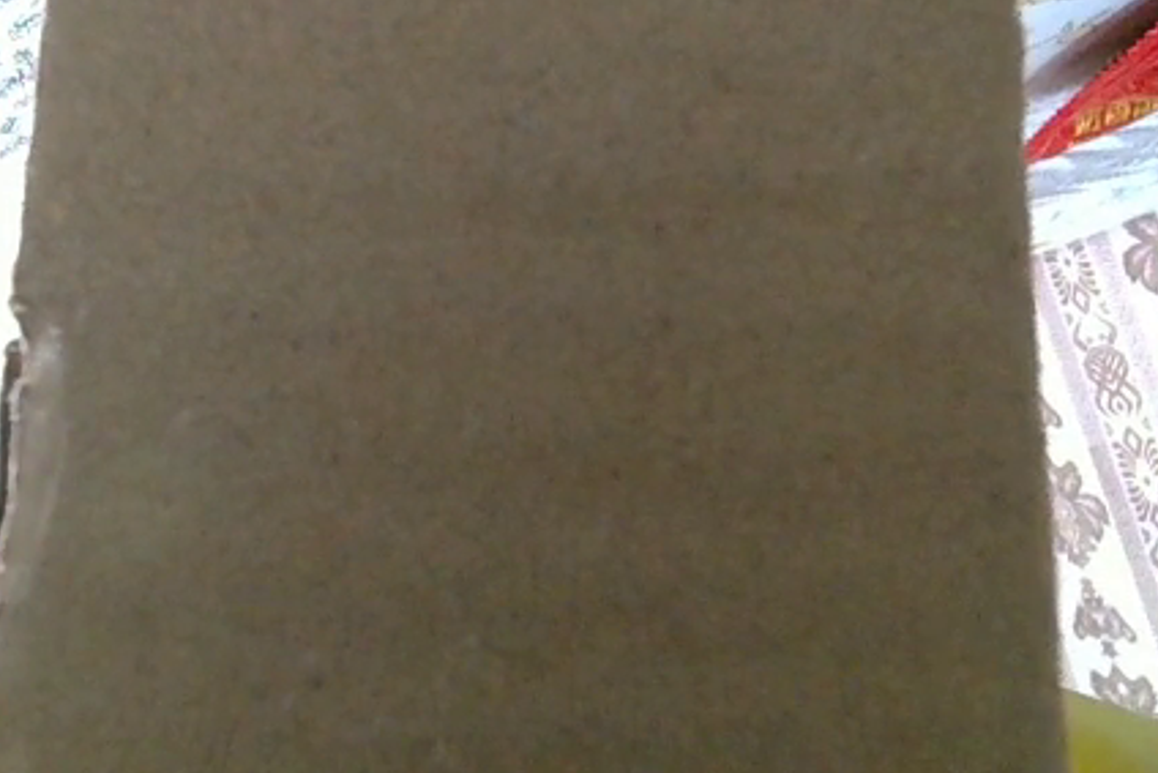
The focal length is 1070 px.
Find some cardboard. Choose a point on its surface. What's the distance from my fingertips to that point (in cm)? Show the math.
Where the fingertips would meet: pixel (496, 669), depth ~ 9.4 cm
Cardboard: pixel (525, 536), depth ~ 5.1 cm
Forward = object depth - fingertip depth = 5.1 - 9.4 = -4.3 cm
Right of the fingertips ~ 0.1 cm
Down from the fingertips ~ -2.2 cm
Straight-line distance = sqrt(forward**2 + right**2 + down**2) = sqrt((-4.3)**2 + 0.1**2 + (-2.2)**2) = 4.8 cm
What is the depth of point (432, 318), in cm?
5.3
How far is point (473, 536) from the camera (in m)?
0.05
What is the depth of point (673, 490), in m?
0.05
